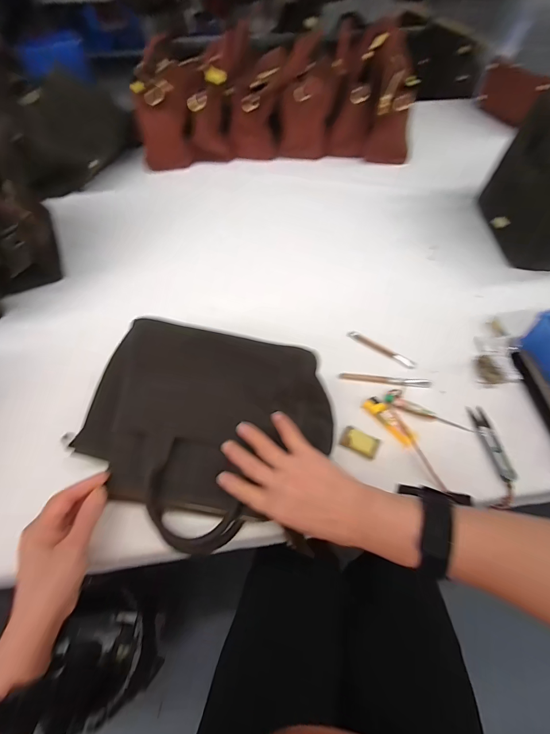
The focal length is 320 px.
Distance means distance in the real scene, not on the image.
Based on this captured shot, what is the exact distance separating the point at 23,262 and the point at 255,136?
0.62 metres

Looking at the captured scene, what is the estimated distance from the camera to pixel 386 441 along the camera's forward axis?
0.42 metres

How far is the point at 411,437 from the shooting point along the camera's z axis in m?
0.41

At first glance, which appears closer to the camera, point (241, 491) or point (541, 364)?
point (241, 491)

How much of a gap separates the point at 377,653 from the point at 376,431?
347 mm

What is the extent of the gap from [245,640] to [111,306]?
65.2 centimetres

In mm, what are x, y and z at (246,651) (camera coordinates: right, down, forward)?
(-45, 442, 500)

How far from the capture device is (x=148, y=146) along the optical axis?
78.4 cm

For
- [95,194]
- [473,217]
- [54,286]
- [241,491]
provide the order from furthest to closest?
[95,194] > [473,217] > [54,286] > [241,491]

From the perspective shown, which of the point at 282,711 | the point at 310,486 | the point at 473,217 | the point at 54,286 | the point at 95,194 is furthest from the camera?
the point at 95,194

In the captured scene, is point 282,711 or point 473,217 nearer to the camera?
point 282,711

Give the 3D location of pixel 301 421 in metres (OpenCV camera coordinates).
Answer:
(0.031, 0.066, 0.384)

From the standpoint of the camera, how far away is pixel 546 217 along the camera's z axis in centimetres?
55.4

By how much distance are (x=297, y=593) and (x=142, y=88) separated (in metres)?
1.05

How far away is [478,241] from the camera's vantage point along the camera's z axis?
0.67m

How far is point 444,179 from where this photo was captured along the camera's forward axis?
2.501ft

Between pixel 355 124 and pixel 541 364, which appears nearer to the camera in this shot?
pixel 541 364

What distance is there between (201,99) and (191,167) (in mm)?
155

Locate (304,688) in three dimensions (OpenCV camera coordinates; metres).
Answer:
(0.044, 0.476, 0.475)

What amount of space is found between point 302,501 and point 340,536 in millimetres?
44

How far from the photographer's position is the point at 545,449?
0.42 metres

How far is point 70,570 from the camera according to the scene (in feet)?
0.98

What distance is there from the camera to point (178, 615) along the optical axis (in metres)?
0.99
